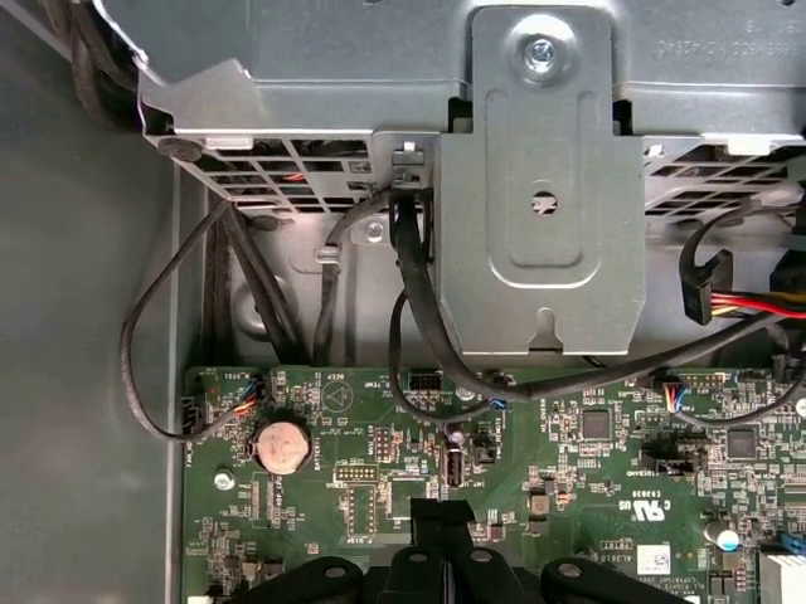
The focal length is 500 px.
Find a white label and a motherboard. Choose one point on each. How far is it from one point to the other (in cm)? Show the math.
White label: pixel (652, 556), depth ≈ 19.4 cm
Motherboard: pixel (592, 475), depth ≈ 19.6 cm
Offset across the image ≈ 4.0 cm
Depth offset = 19.6 - 19.4 = 0.2 cm
Total distance = √(offset across the image² + depth offset²) = √(4.0² + 0.2²) = 4.0 cm
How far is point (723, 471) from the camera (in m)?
0.196
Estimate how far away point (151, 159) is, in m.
0.174
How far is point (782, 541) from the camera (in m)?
0.194
